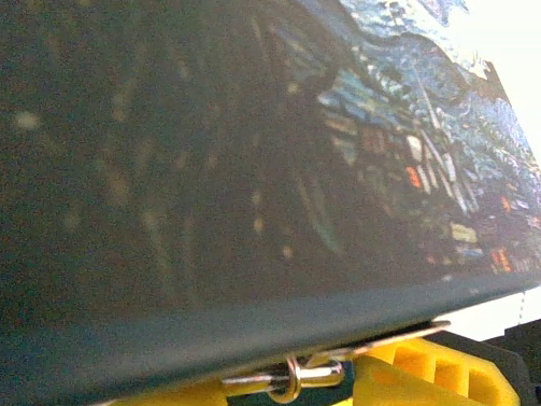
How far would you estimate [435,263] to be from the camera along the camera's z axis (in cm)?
6.9

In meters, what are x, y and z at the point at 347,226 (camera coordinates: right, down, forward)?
(0.011, 0.003, 0.061)

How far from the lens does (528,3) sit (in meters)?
0.426

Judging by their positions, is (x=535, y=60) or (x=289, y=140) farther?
(x=535, y=60)

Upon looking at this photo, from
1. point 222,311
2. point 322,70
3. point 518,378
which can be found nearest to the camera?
point 222,311

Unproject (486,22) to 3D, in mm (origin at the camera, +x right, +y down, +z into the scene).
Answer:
(183, -153, 355)

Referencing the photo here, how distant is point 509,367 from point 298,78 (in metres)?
0.122

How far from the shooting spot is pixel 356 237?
61 millimetres

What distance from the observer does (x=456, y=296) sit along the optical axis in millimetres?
70

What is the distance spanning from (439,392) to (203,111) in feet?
0.199

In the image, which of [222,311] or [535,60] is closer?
[222,311]

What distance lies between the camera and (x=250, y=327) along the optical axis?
0.047 m

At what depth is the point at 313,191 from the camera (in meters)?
0.060

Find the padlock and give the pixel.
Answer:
[284,399]

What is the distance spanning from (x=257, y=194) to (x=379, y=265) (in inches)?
0.85

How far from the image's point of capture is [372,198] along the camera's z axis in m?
0.066

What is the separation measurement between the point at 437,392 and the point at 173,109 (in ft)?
0.206

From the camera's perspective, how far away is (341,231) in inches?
2.36
